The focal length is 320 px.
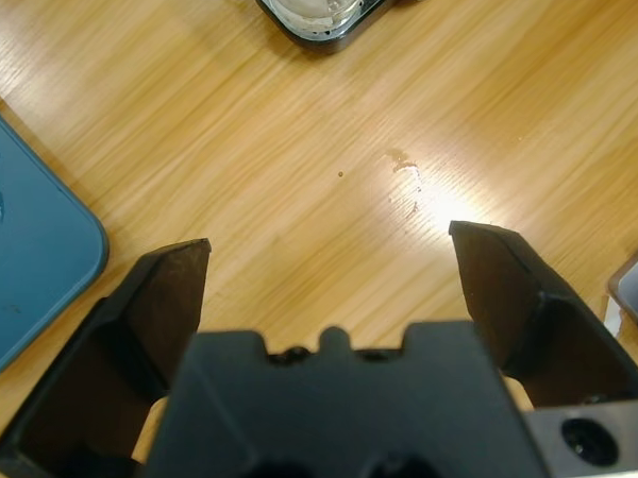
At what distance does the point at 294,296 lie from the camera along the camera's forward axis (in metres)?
0.248

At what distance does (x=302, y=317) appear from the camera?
0.249 metres

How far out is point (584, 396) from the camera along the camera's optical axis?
6.3cm

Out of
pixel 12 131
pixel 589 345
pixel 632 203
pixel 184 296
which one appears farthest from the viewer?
pixel 632 203

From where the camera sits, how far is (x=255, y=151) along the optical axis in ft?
0.810

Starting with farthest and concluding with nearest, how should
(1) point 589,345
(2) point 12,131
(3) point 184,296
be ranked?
1. (2) point 12,131
2. (3) point 184,296
3. (1) point 589,345

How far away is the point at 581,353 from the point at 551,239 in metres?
0.233

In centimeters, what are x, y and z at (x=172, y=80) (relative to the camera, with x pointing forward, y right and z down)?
(24.4, -10.9, -11.8)

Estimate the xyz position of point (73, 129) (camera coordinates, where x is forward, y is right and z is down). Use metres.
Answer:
(0.242, -0.182, -0.082)

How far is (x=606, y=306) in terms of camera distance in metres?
0.256

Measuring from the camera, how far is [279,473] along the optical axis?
4.0cm

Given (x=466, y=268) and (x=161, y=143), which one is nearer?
(x=466, y=268)

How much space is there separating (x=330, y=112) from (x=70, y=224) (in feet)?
0.697

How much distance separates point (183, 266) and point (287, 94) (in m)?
0.189

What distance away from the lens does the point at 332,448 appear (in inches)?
1.56

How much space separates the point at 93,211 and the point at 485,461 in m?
0.284

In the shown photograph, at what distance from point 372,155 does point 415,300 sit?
0.120 meters

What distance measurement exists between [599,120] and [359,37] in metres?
0.207

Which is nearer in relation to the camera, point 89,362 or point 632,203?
point 89,362

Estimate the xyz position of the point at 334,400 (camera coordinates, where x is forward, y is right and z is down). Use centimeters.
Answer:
(4.5, 0.2, 2.4)

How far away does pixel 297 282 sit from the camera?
0.249 meters

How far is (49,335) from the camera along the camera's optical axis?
241 millimetres
